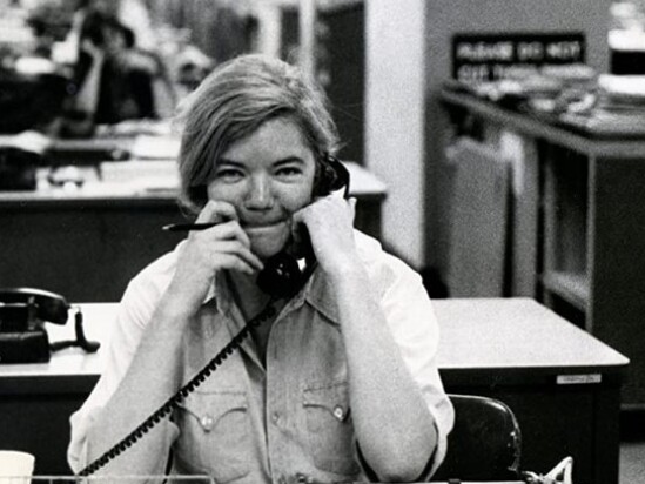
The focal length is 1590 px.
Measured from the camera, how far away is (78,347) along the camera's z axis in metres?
3.37

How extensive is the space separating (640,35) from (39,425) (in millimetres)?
6661

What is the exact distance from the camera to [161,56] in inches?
360

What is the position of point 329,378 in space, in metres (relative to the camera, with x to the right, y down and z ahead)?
(0.01, 0.20, 2.33)

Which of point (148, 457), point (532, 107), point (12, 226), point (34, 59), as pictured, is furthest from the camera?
point (34, 59)

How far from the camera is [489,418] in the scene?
2538 millimetres

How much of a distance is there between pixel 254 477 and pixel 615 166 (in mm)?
3283

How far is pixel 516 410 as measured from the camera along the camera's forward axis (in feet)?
10.9

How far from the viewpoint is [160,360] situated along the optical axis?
2.24 metres

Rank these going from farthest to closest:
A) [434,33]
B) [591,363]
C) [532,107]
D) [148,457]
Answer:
[434,33] → [532,107] → [591,363] → [148,457]

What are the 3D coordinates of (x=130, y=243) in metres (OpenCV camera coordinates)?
(-0.65, 0.01, 5.38)

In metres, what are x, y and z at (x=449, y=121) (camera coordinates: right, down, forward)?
(0.61, -0.58, 7.67)

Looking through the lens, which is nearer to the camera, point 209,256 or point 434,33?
point 209,256

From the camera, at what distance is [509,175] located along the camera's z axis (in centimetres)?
642

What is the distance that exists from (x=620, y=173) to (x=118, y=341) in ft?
10.7

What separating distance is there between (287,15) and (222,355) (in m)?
6.75

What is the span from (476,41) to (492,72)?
17cm

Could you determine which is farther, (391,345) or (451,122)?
(451,122)

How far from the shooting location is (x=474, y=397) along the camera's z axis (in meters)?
2.57

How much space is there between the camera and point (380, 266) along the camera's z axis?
7.91 ft

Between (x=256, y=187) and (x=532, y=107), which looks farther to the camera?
(x=532, y=107)

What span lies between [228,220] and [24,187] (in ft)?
10.3

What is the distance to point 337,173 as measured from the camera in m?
2.42
